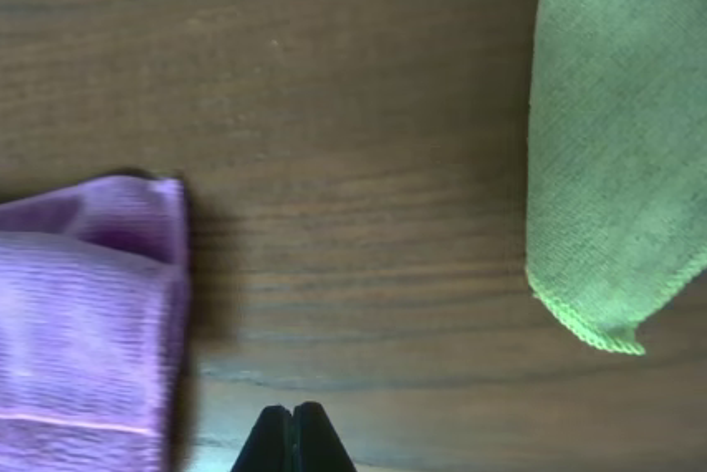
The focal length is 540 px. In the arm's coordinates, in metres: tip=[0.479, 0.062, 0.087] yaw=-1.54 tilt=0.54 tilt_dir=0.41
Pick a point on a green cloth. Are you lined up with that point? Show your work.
Green cloth: pixel (674, 120)
Spot straight below the gripper: (344, 366)
Error right in the picture ≈ 0.098 m
Error up in the picture ≈ 0.076 m
Picture right, in the arm's axes = (cos(yaw), sin(yaw)) = (cos(-1.54), sin(-1.54)) = (0.031, -1.000)
Picture up, in the arm's axes = (-sin(yaw), cos(yaw)) = (1.000, 0.031)
Move = error right × picture right + error up × picture up = 0.098 × (0.031, -1.000) + 0.076 × (1.000, 0.031) = (0.079, -0.096) m
Goal = tip + move = (0.479, 0.062) + (0.079, -0.096) = (0.558, -0.034) m
Distance to move = √(0.079² + (-0.096)²) = 0.124 m
Lined up (within 0.02 m)? 0.124 ≥ 0.02, so no
